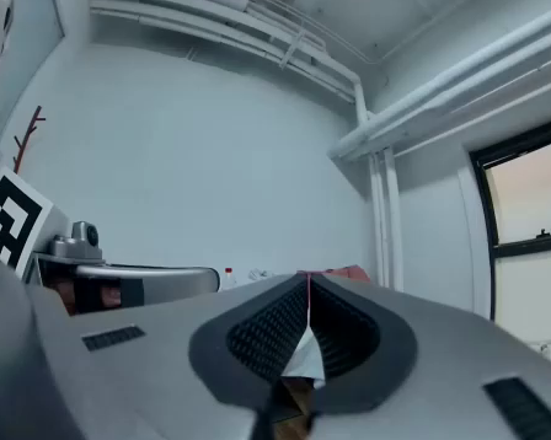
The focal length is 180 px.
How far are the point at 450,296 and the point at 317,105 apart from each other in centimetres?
224.0

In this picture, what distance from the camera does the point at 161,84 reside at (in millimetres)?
1191

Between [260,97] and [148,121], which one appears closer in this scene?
[148,121]

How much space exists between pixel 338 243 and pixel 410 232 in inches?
25.69

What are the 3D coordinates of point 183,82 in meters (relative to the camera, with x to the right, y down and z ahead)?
(-0.828, -1.095, 1.262)

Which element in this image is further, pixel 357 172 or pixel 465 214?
pixel 357 172

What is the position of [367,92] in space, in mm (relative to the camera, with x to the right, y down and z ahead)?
(1016, -1446, 1626)

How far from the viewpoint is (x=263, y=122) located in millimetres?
1508

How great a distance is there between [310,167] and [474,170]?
1457 mm

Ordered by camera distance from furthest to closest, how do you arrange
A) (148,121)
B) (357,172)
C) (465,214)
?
(357,172)
(148,121)
(465,214)

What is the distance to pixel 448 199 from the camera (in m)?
1.046

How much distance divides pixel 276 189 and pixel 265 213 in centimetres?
21.4

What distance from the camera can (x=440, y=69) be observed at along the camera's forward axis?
2.690 feet

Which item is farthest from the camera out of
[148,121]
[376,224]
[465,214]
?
[376,224]

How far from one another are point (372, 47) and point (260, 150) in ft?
5.734

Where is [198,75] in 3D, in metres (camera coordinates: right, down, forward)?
(-0.739, -1.217, 1.313)

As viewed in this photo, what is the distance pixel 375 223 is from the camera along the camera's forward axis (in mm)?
1516

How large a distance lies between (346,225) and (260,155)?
103.6cm

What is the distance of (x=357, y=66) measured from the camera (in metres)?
1.500

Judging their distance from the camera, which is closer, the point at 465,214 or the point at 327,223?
the point at 465,214

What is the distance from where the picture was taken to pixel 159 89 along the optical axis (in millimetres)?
1184

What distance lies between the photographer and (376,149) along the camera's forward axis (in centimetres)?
144.1

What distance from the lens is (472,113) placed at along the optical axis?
760 millimetres
